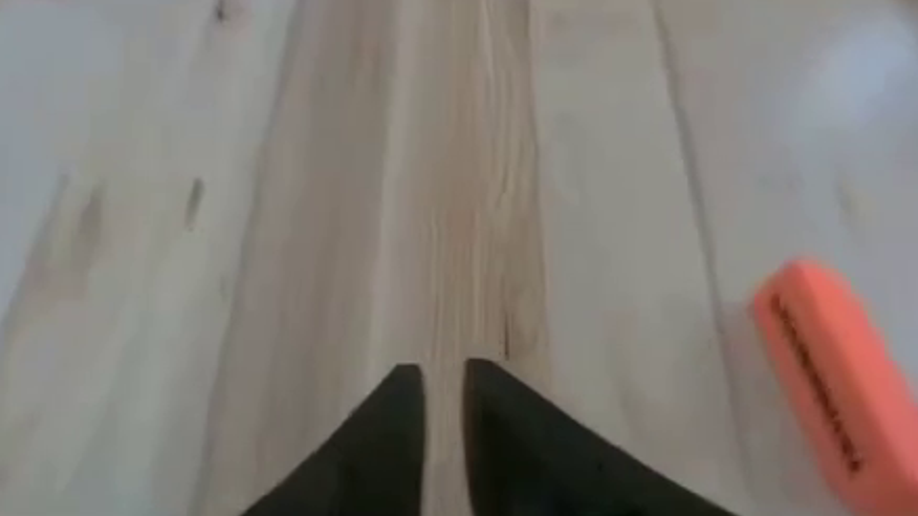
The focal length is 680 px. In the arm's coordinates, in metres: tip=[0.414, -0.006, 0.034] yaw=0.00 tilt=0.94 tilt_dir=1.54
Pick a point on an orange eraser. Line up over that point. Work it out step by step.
Orange eraser: pixel (895, 481)
Spot straight below the gripper: (426, 484)
Gap right in the picture ≈ 0.103 m
Gap up in the picture ≈ -0.001 m
Picture right, in the arm's axes = (cos(yaw), sin(yaw)) = (cos(0.00), sin(0.00)) = (1.000, 0.000)
Picture up, in the arm's axes = (-sin(yaw), cos(yaw)) = (0.000, 1.000)
Move = gap right · picture right + gap up · picture up = 0.103 · (1.000, 0.000) + (-0.001) · (0.000, 1.000) = (0.103, -0.001) m
New position = tip + move = (0.414, -0.006) + (0.103, -0.001) = (0.517, -0.007) m
Length of the move = √(0.103² + (-0.001)²) = 0.103 m
Already lined up (within 0.02 m)? 0.103 ≥ 0.02, so no
